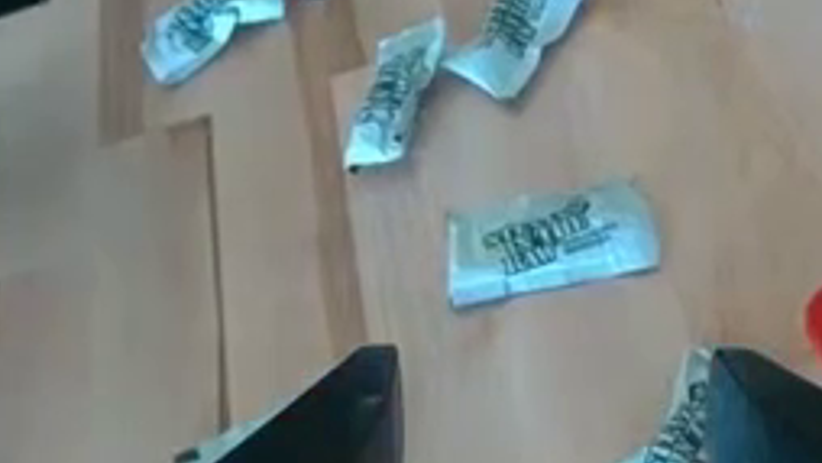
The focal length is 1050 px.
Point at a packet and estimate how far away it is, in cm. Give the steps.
Position in the image: (558, 237)
Edges: (451, 260), (651, 221)
Span in the image = √((651 - 451)² + (260 - 221)²) = 204 px
True span ≈ 5.9 cm
Distance = focal length × true span / span in the image = 1050 × 5.9 / 204 = 30.4 cm
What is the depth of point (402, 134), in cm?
33.0
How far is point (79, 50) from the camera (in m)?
0.399
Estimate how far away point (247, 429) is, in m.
0.296
